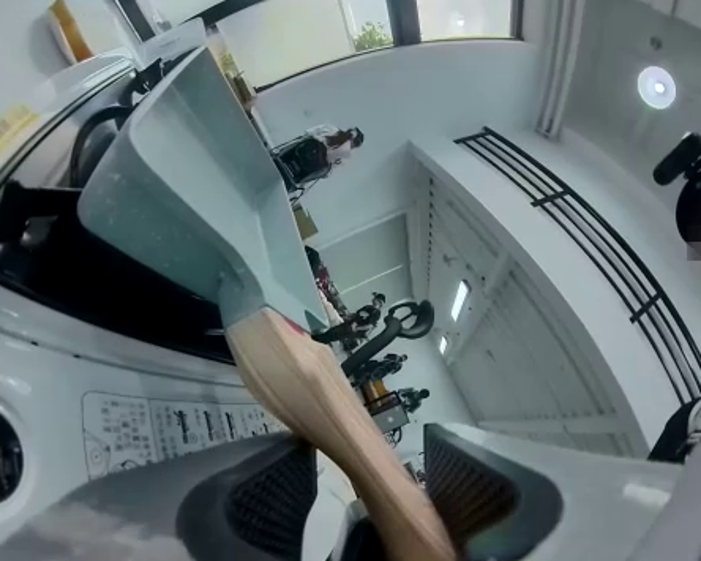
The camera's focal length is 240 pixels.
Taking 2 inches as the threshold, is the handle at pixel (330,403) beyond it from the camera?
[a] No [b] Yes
b
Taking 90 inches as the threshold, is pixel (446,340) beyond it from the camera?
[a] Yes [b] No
a
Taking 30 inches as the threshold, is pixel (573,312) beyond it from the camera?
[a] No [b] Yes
b
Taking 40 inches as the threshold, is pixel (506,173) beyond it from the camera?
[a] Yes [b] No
a
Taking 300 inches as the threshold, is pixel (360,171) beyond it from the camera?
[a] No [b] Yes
a
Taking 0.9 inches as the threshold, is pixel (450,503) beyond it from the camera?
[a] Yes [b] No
a
